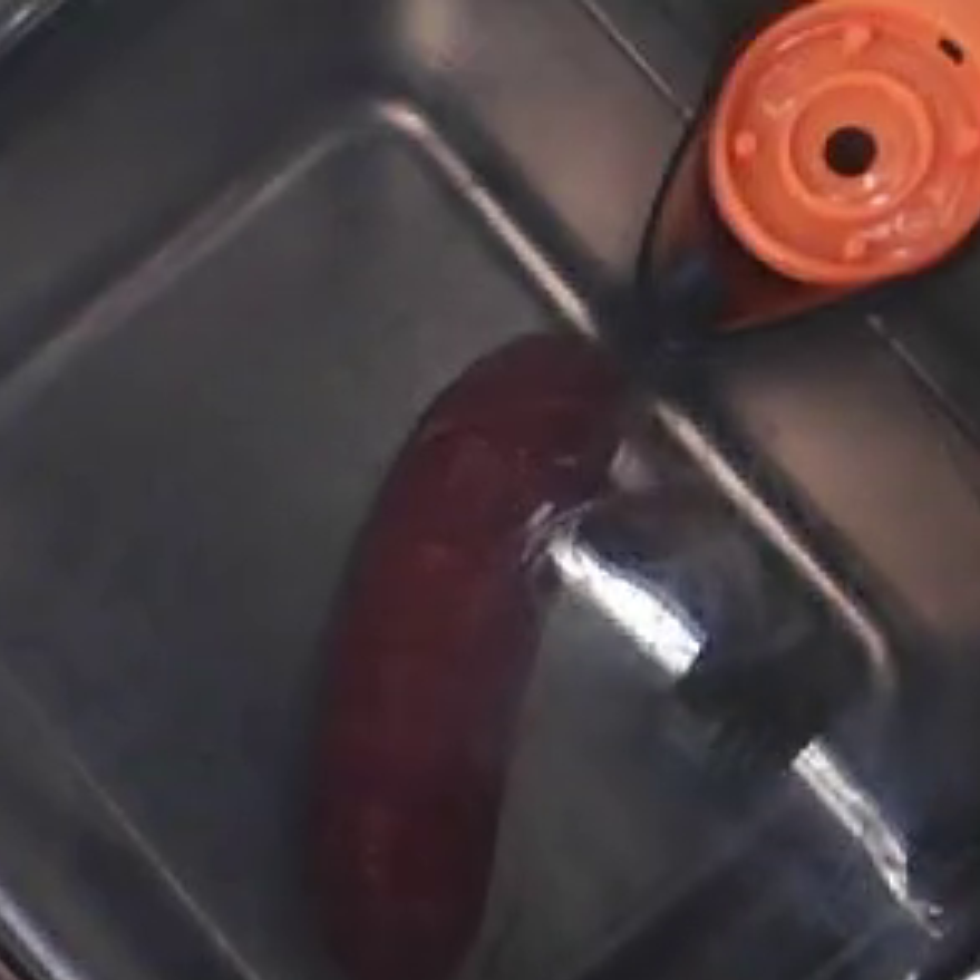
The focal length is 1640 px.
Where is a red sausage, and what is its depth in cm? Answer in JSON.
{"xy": [449, 586], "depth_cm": 21.6}
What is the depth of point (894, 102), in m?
0.17
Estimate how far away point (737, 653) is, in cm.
23.0
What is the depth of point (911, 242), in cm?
17.1
